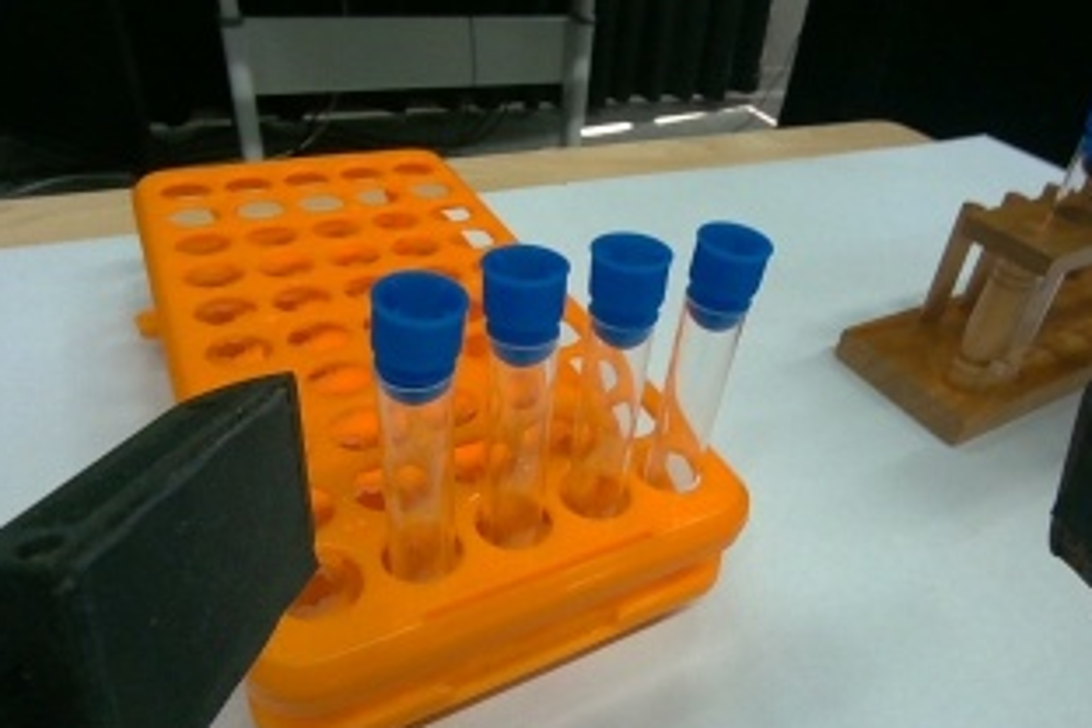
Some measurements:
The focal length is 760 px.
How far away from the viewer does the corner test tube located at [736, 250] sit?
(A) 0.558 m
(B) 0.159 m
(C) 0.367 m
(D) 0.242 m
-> B
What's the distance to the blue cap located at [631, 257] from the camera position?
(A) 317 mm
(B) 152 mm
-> B
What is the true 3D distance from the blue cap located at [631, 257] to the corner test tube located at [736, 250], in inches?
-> 0.9 in
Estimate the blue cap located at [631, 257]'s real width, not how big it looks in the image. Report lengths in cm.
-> 1.5 cm
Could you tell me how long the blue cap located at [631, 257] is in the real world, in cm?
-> 2.3 cm
